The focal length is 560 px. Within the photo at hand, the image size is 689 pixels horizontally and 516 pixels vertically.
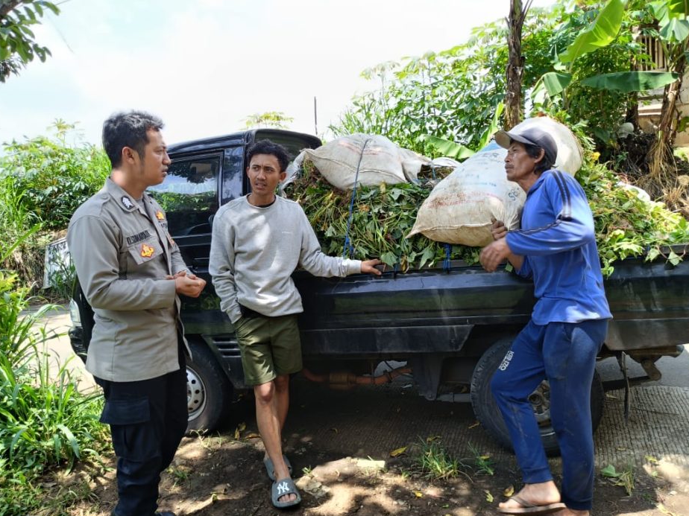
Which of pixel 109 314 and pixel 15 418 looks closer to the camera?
pixel 109 314

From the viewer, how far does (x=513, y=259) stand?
2.91m

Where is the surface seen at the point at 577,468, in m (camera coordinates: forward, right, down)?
(2.61, 1.08, 0.98)

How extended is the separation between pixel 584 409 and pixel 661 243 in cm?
99

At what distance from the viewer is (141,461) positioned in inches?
101

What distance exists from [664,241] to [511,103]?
285 centimetres

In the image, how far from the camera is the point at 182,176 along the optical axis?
408 centimetres

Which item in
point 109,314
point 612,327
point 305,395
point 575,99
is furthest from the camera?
point 575,99

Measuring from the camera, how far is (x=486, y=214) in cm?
301

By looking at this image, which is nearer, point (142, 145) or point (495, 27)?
point (142, 145)

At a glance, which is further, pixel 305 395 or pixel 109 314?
pixel 305 395

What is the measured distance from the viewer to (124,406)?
2.52 metres

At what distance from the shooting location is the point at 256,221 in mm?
3209

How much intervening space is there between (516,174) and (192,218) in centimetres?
231

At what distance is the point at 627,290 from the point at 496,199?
2.76 ft

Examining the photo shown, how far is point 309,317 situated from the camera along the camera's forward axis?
355cm

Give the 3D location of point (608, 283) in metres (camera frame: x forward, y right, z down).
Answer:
(2.98, 1.41, 0.13)

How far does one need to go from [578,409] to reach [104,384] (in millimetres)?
2183

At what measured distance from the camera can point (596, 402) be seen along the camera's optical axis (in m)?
3.20

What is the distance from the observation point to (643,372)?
4499 mm

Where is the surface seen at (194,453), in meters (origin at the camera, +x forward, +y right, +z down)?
(3.77, -1.01, 1.31)

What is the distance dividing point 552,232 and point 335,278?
1.42m

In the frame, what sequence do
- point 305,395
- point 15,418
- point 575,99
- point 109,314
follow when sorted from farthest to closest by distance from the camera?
point 575,99 → point 305,395 → point 15,418 → point 109,314
